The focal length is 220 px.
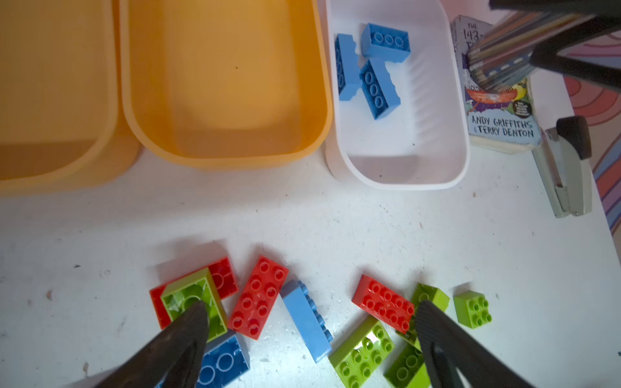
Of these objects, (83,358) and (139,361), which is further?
(83,358)

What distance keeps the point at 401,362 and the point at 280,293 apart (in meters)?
0.16

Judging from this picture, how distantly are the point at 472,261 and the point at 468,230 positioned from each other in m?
0.04

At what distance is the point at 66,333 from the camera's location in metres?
0.18

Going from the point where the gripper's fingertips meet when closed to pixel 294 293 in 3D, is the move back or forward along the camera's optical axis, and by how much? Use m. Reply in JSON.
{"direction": "forward", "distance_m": 0.108}

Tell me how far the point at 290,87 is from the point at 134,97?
15.5cm

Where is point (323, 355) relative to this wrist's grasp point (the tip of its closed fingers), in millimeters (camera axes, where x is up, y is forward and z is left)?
(-91, 105, -10)

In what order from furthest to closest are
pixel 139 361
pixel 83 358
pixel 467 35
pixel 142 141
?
1. pixel 467 35
2. pixel 83 358
3. pixel 142 141
4. pixel 139 361

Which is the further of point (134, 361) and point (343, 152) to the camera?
point (343, 152)

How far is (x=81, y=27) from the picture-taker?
0.21m

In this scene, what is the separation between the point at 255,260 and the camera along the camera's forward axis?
0.23m

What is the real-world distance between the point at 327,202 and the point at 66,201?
0.24 m

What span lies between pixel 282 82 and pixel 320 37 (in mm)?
68

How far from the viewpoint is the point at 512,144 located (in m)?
0.33

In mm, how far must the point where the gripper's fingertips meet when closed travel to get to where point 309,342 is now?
132

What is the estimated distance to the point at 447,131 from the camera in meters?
0.27

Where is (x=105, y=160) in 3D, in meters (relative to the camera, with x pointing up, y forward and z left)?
(0.021, 0.160, 0.153)

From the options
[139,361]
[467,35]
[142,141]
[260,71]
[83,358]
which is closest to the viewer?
[139,361]

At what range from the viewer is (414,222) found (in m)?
0.29

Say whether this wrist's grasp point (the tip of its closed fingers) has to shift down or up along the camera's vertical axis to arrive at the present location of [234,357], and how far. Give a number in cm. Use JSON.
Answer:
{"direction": "down", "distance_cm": 8.6}

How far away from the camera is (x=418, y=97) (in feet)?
1.01

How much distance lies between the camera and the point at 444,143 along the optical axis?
0.885ft

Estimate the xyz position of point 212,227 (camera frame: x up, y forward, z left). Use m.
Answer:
(-0.035, 0.219, 0.101)

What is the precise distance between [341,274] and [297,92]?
8.17 inches

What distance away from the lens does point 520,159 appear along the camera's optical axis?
0.37 m

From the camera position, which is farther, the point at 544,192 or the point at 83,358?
the point at 544,192

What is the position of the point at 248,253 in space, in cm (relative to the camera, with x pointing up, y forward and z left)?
(-6.1, 22.5, 6.6)
